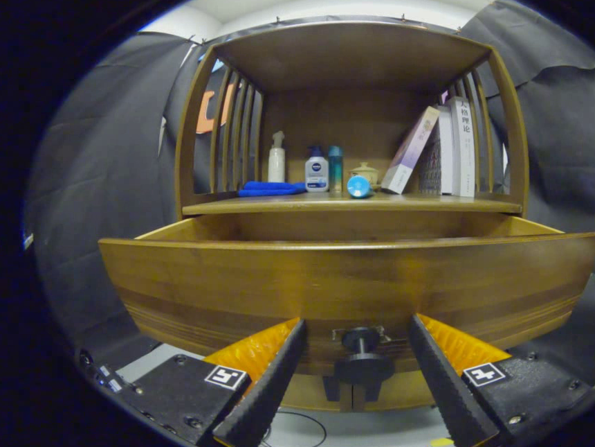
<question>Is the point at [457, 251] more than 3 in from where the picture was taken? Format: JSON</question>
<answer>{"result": true}</answer>
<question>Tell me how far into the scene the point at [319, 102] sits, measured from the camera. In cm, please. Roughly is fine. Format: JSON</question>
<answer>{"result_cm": 57}</answer>
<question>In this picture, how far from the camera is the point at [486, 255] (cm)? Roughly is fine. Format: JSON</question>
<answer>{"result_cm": 11}</answer>
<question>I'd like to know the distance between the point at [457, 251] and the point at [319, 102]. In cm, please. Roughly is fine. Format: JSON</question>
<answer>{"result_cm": 64}</answer>
